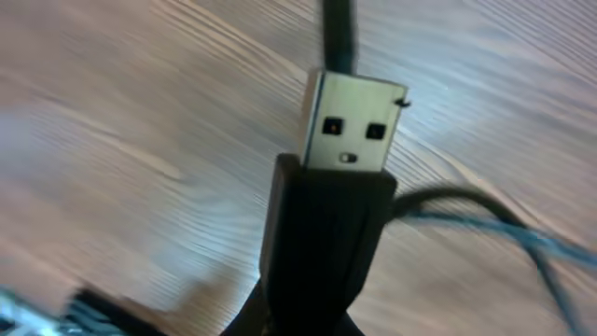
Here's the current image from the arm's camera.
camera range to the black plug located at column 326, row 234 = 7.2 centimetres
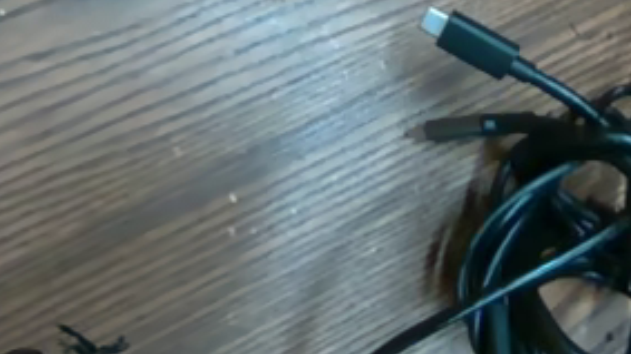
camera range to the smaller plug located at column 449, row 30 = 20.3 centimetres
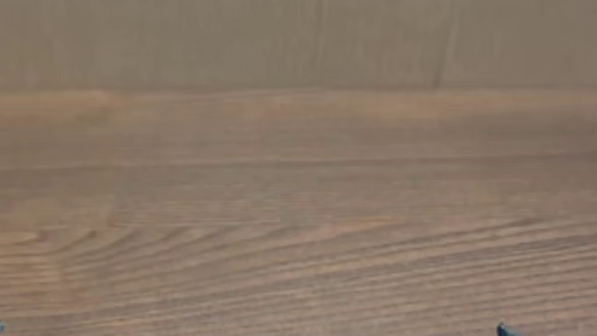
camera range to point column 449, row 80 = 67.5 centimetres
